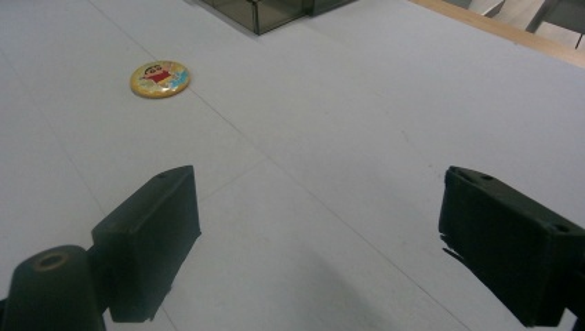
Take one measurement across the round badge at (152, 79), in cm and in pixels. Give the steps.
Actual size ≈ 4.3 cm
Endpoints: (131, 79), (189, 79)
Apparent size = 189 − 131 = 58 px
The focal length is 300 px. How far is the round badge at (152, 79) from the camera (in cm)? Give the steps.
Distance from the camera = focal length × actual size / apparent size = 300 × 4.3 / 58 = 22.2 cm
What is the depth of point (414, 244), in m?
0.159
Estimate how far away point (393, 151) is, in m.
0.202
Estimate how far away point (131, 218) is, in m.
0.067
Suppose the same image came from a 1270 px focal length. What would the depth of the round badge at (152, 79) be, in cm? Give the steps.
Distance from the camera = focal length × actual size / apparent size = 1270 × 4.3 / 58 = 94.2 cm
